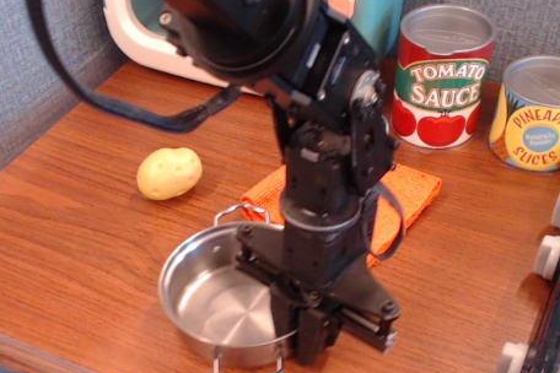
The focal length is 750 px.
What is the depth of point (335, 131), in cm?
30.3
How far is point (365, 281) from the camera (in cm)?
38.8
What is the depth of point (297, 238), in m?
0.371
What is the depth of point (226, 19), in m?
0.219
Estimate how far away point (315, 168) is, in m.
0.340
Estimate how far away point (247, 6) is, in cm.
22.5
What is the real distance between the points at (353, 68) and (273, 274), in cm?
15.5
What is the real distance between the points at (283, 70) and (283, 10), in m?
0.032
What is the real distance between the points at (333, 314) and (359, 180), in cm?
8.2
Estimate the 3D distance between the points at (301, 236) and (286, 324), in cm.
6.1
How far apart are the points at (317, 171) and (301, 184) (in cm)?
1.3
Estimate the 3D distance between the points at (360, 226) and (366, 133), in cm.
6.7
